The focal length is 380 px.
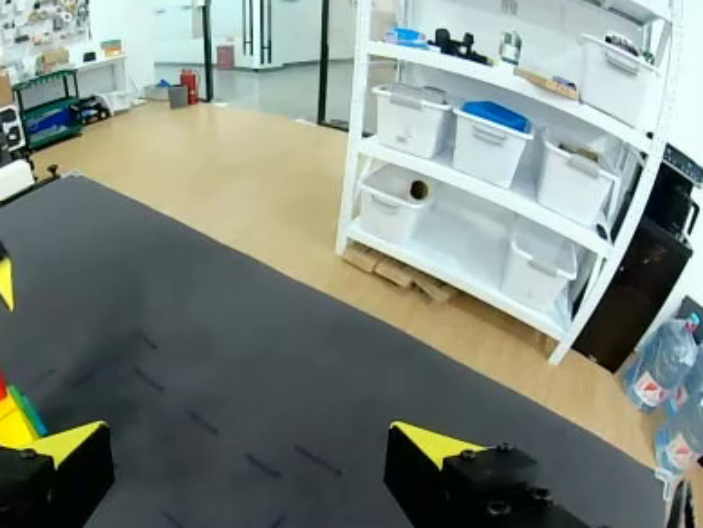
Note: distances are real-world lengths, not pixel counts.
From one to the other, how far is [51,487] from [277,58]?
3.845m

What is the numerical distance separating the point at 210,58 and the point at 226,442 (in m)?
4.159

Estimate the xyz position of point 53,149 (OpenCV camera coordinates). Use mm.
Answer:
(-2537, -1107, 2511)

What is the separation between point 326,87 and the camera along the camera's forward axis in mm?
3154

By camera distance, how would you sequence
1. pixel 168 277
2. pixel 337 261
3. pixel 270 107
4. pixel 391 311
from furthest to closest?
pixel 270 107 > pixel 337 261 > pixel 391 311 > pixel 168 277

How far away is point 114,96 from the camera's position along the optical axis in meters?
3.202

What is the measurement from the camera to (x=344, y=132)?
3.265 metres

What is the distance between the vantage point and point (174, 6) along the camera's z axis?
320.2 cm

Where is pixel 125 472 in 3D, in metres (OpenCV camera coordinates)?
(-0.175, 0.170, 0.236)

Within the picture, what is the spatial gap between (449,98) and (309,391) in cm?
147.2

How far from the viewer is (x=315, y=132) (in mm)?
3138

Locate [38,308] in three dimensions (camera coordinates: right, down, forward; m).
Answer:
(-0.377, 0.049, 0.351)

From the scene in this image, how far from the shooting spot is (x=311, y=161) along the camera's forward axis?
102.70 inches

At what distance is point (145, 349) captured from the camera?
34.3cm

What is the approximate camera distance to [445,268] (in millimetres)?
1506

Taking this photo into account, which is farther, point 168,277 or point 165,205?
point 165,205

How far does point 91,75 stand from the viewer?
299.1 centimetres

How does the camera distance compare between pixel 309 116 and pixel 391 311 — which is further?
pixel 309 116

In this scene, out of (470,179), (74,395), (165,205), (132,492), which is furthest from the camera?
(165,205)

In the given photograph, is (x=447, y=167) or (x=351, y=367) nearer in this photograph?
(x=351, y=367)

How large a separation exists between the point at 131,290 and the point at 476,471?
44.7 cm

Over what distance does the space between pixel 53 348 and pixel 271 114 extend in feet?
11.740

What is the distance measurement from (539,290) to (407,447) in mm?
1455
